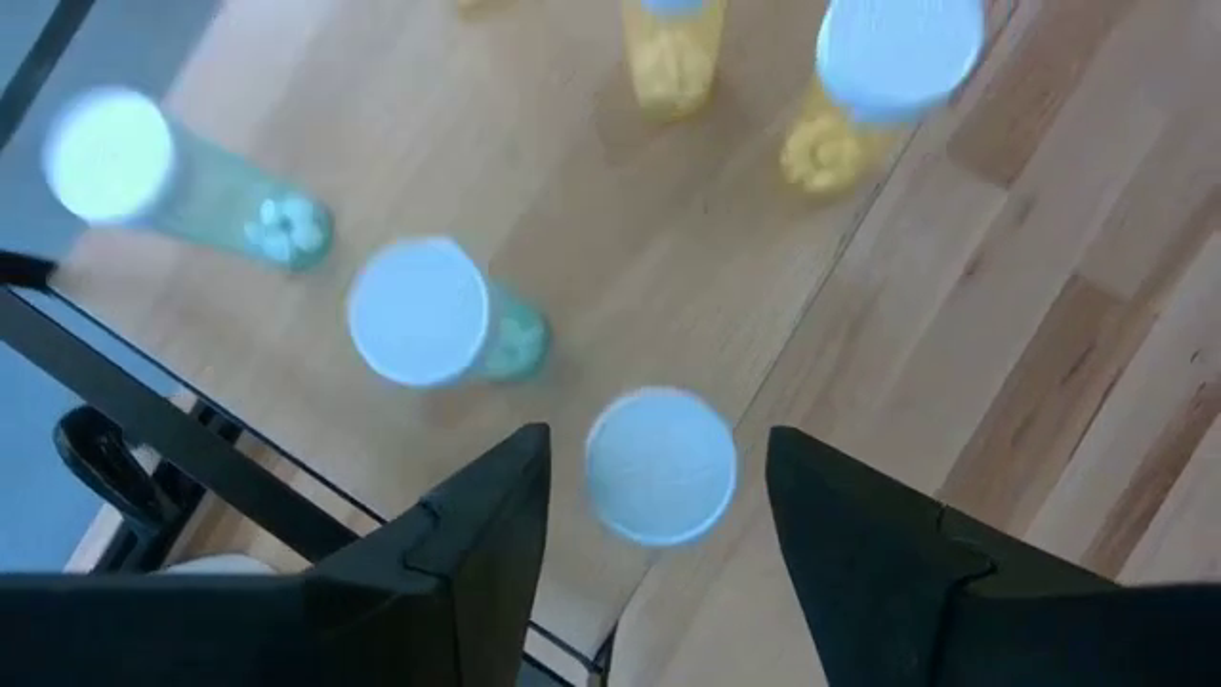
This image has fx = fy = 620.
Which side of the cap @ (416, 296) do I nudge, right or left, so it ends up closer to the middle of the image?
Left
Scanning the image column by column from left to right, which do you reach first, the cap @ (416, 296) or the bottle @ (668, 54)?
The cap
